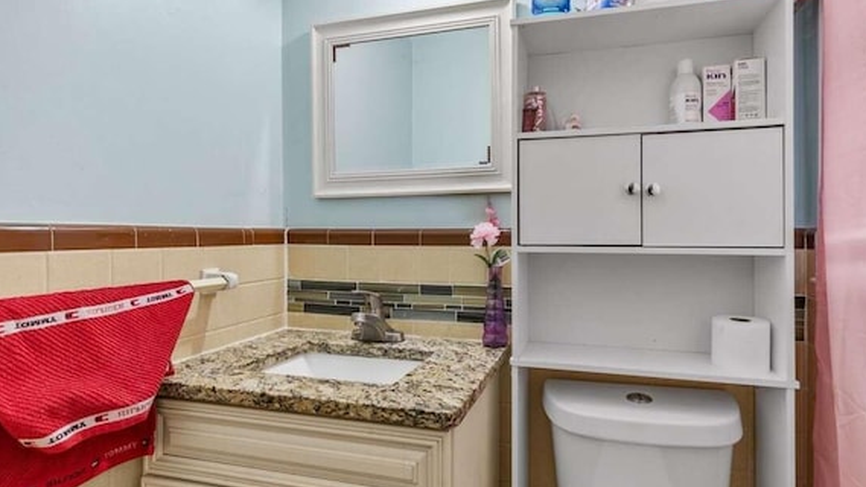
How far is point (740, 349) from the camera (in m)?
1.005
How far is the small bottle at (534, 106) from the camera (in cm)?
117.1
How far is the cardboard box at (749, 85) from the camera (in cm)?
104.6
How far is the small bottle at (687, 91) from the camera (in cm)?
110.2
